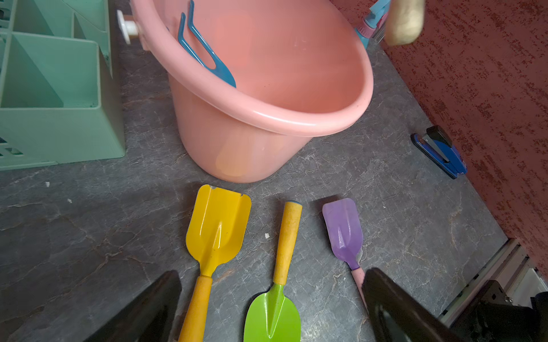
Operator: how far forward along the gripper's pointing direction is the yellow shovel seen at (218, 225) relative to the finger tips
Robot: about 13.2 centimeters
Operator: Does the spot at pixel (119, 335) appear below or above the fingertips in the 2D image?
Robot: below
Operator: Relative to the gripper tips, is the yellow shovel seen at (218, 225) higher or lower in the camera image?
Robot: higher
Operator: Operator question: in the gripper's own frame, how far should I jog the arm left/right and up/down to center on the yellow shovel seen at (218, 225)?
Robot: 7.0 centimeters left, then 8.6 centimeters down
